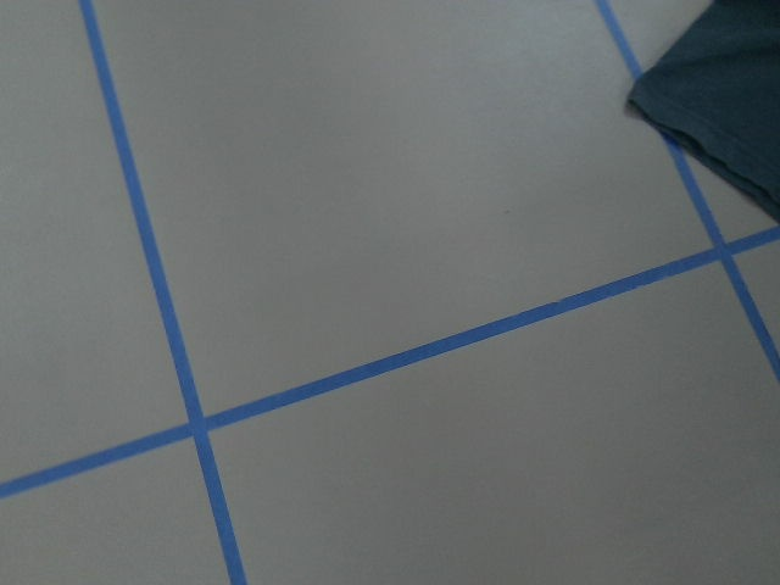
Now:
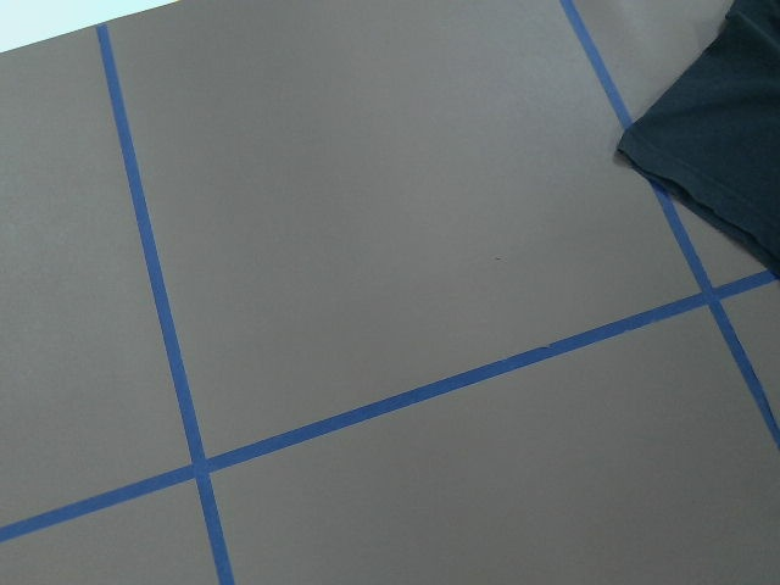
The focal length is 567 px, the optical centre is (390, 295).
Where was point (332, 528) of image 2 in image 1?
[338, 489]
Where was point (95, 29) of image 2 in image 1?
out of view
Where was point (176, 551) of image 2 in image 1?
[173, 513]
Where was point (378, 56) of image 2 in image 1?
out of view
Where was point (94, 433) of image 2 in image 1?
[81, 388]
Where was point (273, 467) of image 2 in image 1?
[277, 426]
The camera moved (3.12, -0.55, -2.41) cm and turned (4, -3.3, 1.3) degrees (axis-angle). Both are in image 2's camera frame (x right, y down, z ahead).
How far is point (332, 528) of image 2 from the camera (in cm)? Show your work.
In image 1: (338, 489)
Lens distortion: small
Corrected for the turn = (338, 489) rotated by (-4, 3.3, -1.3) degrees = (375, 534)
Shift in x = 375 - 332 = 43 px
Pixels from centre = 375 - 390 = -15 px
Depth = (focal length × move right - pixels from centre × move ahead) / shift = (567 × 3.12 - (-15) × (-2.41)) / 43 = (1769.04 - 36.15) / 43 = 1732.89 / 43 = 40.3 cm
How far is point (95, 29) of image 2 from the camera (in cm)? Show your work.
In image 1: out of view, so can't triangulate
Depth by eye ≈ 50.3 cm
